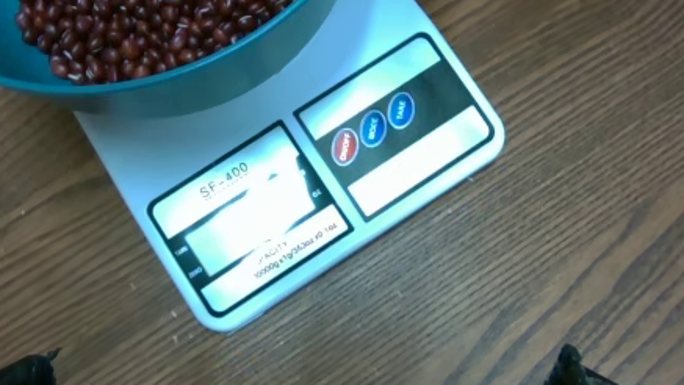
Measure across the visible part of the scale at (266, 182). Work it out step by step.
Actual size ≈ 15.1 cm
Edges: (143, 230), (443, 40)
Apparent size = sqrt((443 - 143)^2 + (230 - 40)^2) = 355 px
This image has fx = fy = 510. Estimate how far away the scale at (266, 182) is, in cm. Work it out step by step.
Distance = focal length * actual size / apparent size = 510 * 15.1 / 355 = 21.7 cm
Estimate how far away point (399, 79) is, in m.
0.217
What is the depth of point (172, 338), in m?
0.219
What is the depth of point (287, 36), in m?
0.148
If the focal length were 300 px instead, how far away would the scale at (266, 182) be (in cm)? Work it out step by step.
Distance = focal length * actual size / apparent size = 300 * 15.1 / 355 = 12.8 cm
